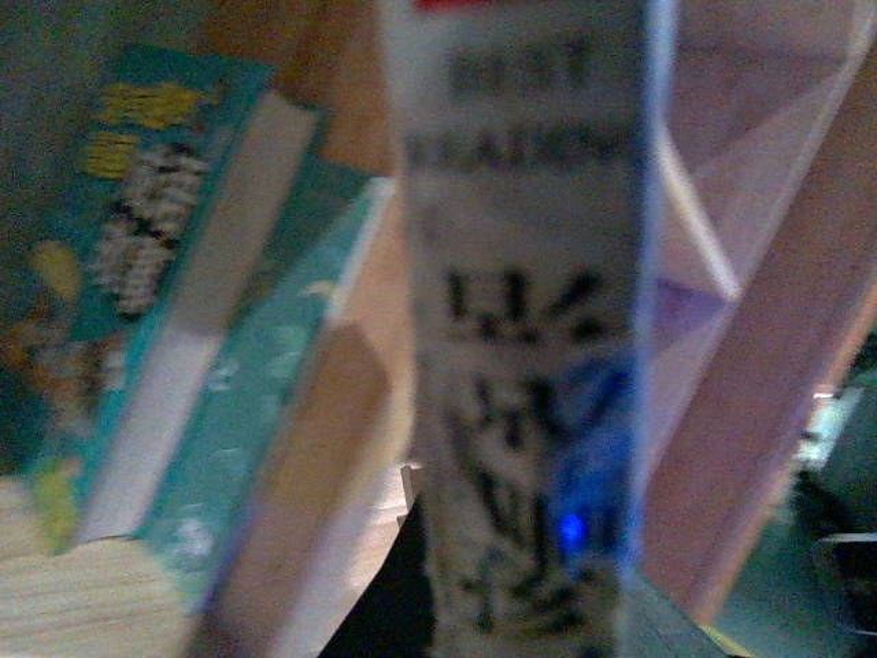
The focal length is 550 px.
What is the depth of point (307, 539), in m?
0.25
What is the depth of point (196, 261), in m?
0.26
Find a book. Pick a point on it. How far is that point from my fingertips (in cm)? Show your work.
Where the fingertips would meet: at (485, 452), depth ≈ 10.2 cm
Book: at (256, 380), depth ≈ 26.4 cm
Forward = object depth - fingertip depth = 26.4 - 10.2 = 16.2 cm
Right of the fingertips ≈ -9.6 cm
Down from the fingertips ≈ 0.0 cm
Straight-line distance = √(forward² + right² + down²) = √(16.2² + (-9.6)² + 0.0²) = 18.8 cm
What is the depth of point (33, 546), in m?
0.26
